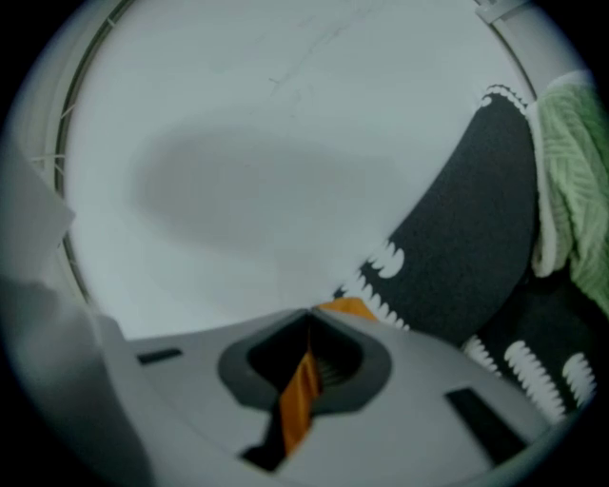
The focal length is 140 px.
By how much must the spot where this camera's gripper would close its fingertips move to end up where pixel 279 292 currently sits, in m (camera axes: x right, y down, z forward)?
(-0.052, 0.053, 0.164)

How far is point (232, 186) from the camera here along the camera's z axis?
20.5cm

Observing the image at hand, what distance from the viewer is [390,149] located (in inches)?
7.35

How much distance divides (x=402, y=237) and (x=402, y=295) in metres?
0.087

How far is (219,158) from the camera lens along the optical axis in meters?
0.188

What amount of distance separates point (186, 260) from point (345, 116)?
1.298 feet

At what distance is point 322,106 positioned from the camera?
16.6cm

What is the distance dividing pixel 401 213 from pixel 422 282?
0.118 meters

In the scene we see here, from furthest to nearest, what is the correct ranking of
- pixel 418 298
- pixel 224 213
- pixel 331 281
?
1. pixel 331 281
2. pixel 224 213
3. pixel 418 298

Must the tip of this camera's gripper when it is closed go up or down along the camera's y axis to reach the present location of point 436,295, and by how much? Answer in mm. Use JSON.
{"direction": "down", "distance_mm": 34}

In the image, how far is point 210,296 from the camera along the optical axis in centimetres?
27.8

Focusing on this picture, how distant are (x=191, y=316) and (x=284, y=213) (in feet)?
1.296

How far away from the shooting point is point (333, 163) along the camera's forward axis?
0.196 meters

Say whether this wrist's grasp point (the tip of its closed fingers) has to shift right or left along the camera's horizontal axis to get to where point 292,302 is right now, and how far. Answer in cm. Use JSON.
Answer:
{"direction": "left", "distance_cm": 2.7}

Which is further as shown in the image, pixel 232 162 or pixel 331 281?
pixel 331 281

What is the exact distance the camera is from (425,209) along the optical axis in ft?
0.595

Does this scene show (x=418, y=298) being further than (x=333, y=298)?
No

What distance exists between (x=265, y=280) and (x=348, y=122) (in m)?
0.302

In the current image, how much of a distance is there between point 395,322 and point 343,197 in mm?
214

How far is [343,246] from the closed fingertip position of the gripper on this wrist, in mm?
153

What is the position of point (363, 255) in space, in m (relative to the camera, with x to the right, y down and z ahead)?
(0.096, 0.029, 0.244)

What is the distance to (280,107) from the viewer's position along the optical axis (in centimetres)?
16.6

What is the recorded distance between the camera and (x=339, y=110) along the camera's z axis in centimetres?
16.8

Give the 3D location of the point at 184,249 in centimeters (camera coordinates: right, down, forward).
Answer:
(-25.7, 2.2, 24.0)

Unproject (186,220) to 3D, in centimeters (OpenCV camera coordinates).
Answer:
(-22.9, -3.5, 22.0)

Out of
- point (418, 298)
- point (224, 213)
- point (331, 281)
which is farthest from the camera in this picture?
point (331, 281)

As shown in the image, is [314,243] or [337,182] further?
[314,243]
